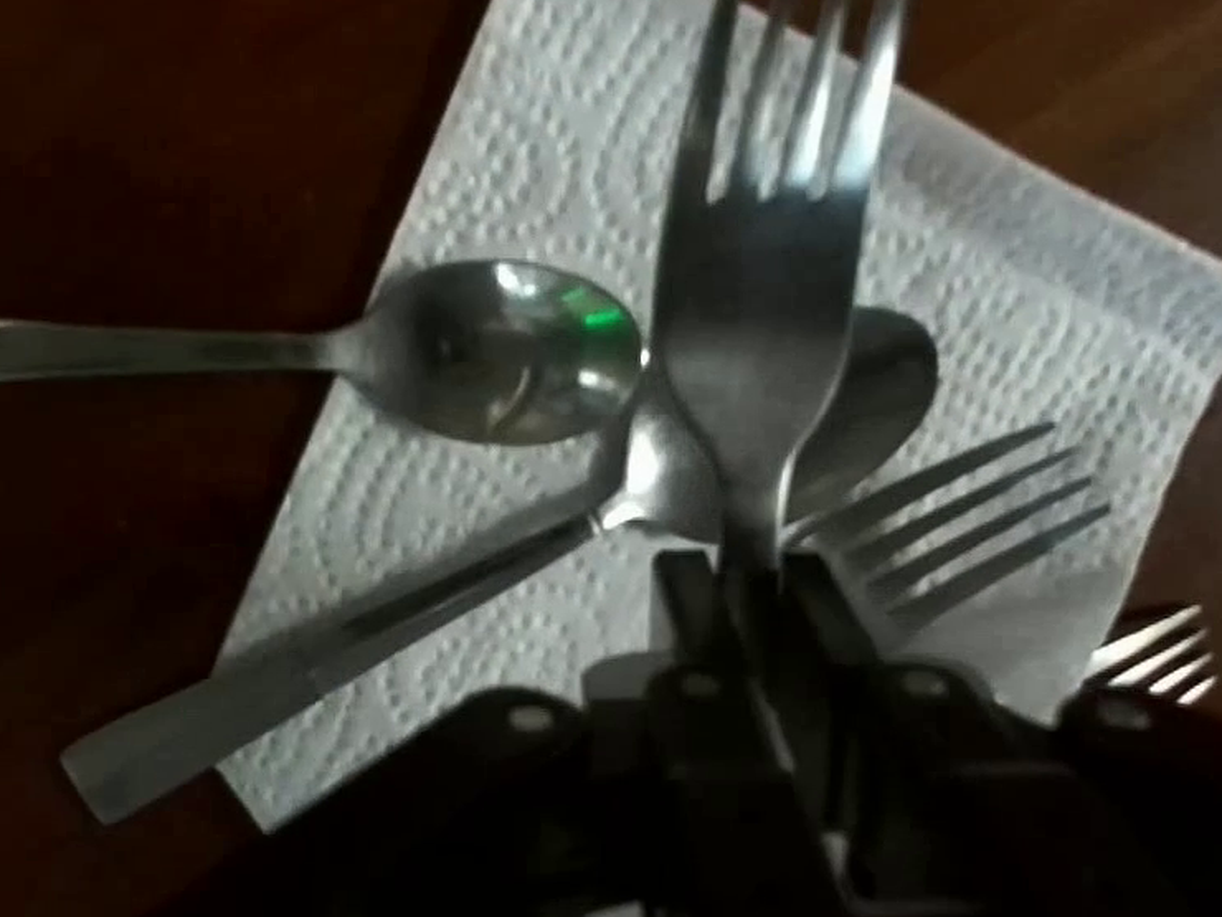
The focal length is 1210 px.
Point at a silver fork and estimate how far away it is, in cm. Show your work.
Position in the image: (758, 247)
Opposite edges: (662, 227), (857, 261)
Size in the image = sqrt((857 - 662)^2 + (261 - 227)^2) = 198 px
Real size: about 2.5 cm
Distance = focal length * real size / size in the image = 1210 * 2.5 / 198 = 15.3 cm
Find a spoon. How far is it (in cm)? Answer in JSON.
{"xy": [494, 346], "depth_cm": 19.6}
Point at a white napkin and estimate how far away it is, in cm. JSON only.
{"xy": [1089, 318], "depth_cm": 21.2}
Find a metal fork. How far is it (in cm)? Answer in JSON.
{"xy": [1155, 660], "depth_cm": 22.9}
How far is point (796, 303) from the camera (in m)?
0.15
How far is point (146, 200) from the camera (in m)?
0.19
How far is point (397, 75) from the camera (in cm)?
19.4
